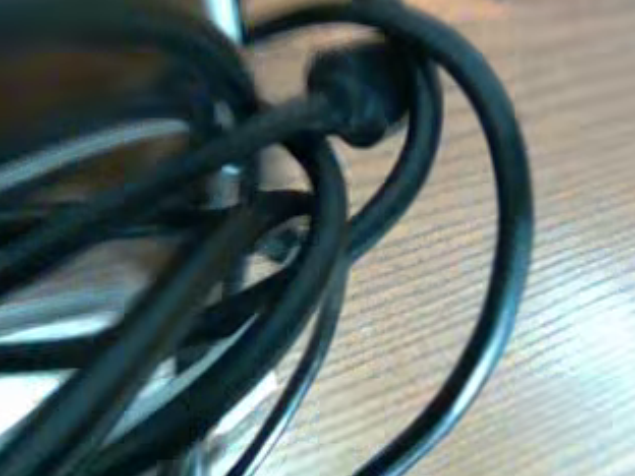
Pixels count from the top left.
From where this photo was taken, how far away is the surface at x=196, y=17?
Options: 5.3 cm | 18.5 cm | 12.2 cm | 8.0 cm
12.2 cm
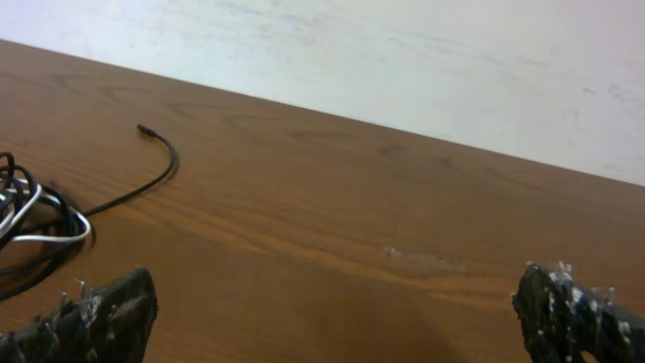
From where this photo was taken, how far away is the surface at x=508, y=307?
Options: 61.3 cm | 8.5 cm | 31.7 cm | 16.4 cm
31.7 cm
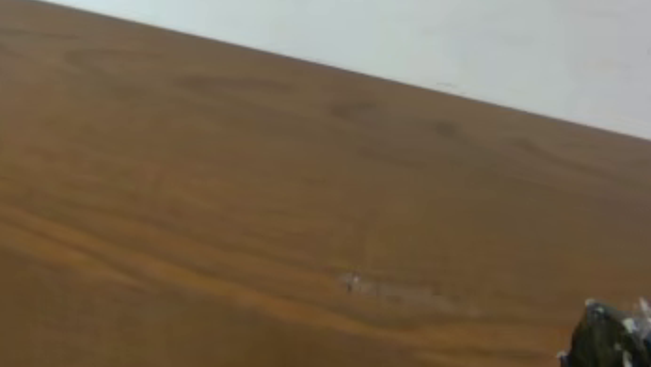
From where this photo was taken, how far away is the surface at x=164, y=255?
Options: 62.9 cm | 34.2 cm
34.2 cm
